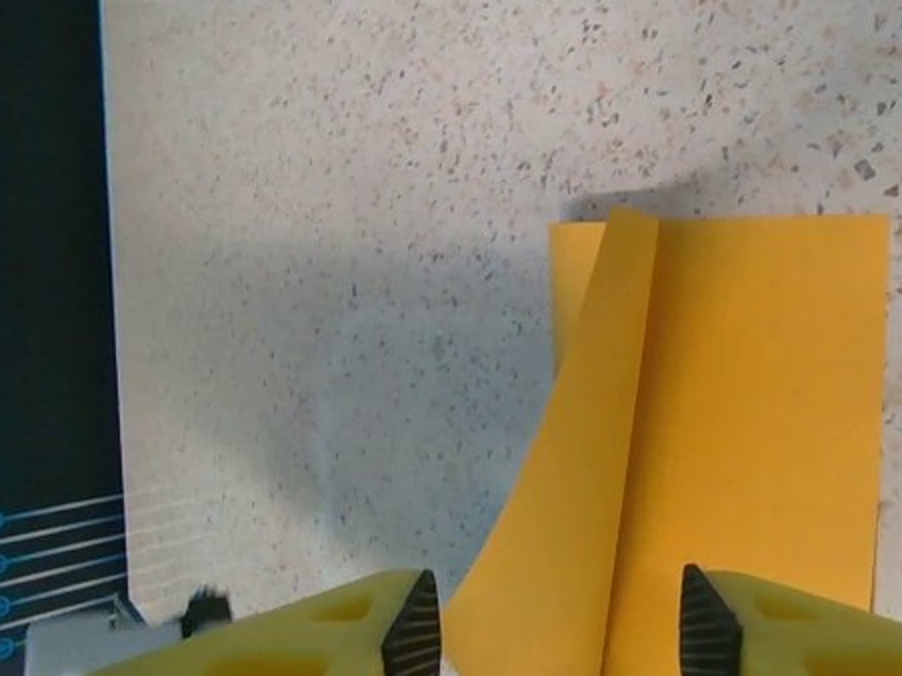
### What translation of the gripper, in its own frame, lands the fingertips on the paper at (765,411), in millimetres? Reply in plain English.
The TCP reaches the paper at (765,411) after a tool-frame translation of 49mm right, 30mm down and 89mm forward.

